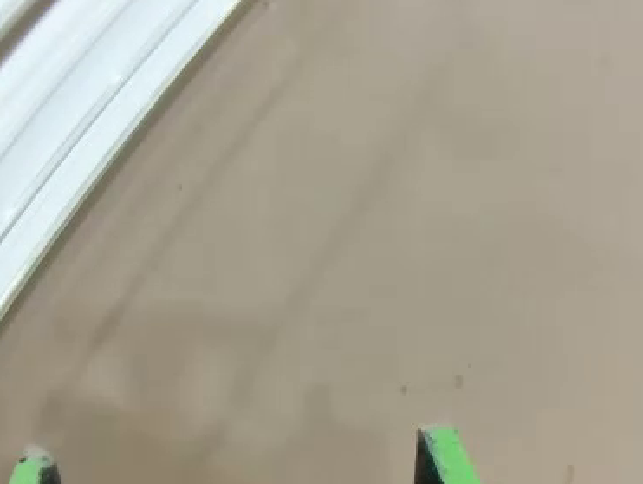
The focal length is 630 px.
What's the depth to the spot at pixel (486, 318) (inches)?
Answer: About 11.2 in
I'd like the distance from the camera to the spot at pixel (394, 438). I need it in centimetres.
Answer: About 26.1 cm
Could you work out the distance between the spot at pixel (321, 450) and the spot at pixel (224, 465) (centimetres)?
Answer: About 4.1 cm
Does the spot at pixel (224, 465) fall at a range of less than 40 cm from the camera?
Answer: Yes
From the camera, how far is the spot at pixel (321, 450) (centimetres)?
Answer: About 25.1 cm
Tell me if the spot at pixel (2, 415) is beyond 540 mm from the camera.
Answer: No
